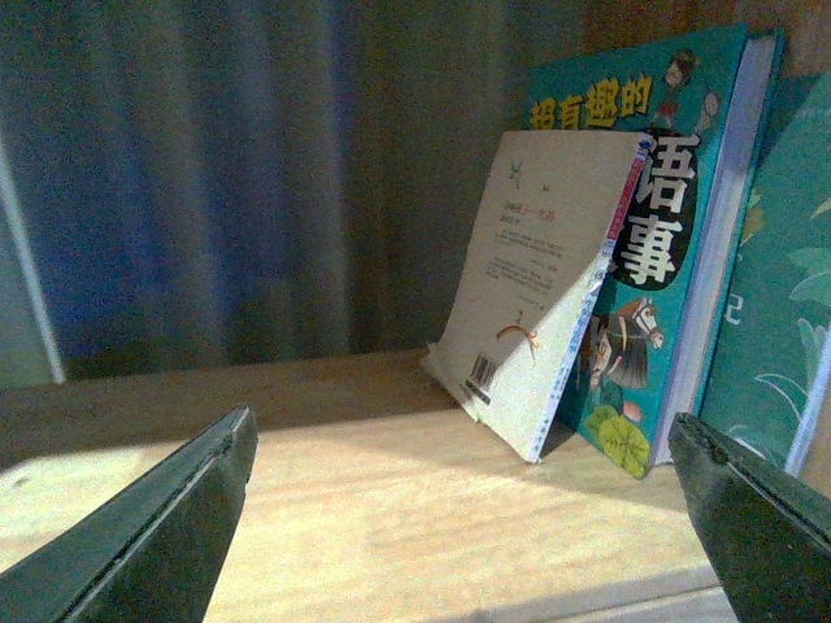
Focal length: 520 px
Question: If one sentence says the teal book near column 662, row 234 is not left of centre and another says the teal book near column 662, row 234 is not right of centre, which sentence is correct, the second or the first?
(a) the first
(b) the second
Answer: a

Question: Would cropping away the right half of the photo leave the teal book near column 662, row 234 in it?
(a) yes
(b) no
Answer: b

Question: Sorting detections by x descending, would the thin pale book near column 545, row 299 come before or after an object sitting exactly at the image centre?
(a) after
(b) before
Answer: b

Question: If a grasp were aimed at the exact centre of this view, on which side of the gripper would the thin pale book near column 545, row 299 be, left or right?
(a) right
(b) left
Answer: a

